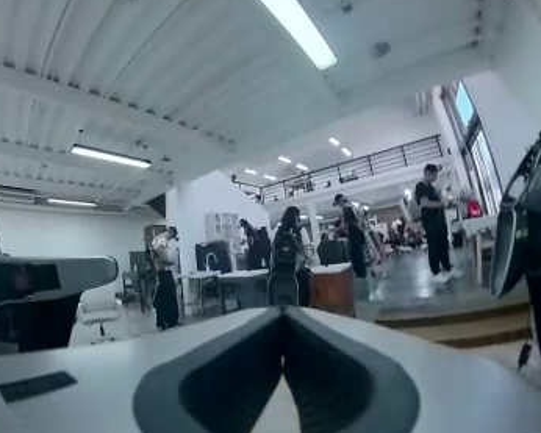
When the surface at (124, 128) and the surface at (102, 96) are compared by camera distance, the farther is the surface at (124, 128).
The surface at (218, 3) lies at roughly 1.32 m from the camera.
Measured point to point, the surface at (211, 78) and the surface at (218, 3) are 0.87 m apart.
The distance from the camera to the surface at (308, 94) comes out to 2.61 m.
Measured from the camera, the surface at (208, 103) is 2.57 m away.
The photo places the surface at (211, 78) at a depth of 2.14 m.
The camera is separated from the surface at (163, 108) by 2.51 m.
